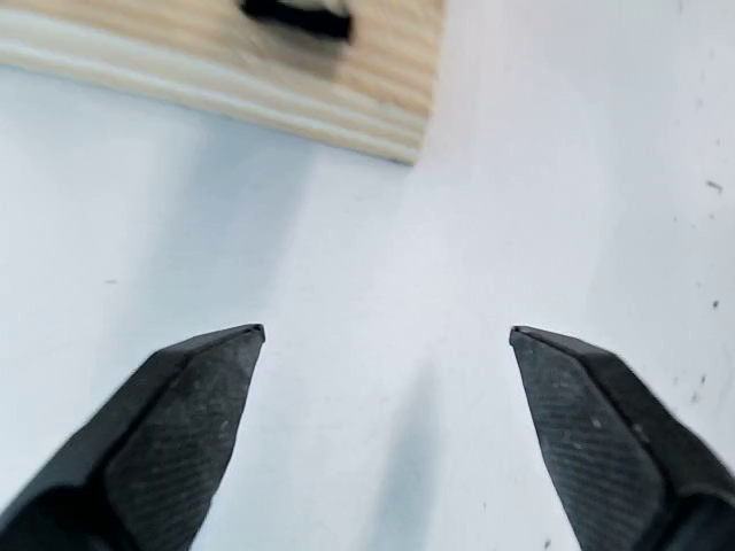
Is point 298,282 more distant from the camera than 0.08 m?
Yes
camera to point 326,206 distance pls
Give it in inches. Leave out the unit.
5.9
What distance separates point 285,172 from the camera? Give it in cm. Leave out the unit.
14.9
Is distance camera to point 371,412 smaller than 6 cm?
No
